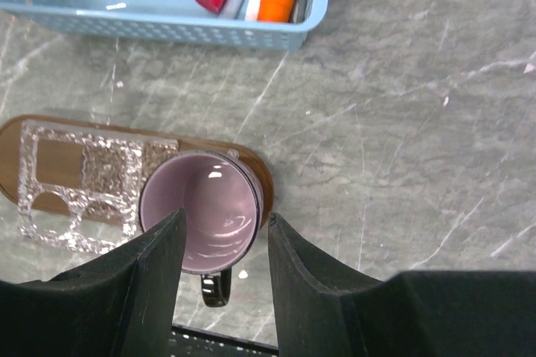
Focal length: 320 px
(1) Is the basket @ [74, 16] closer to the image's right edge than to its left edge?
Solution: no
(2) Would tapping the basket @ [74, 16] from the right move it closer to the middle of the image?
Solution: no
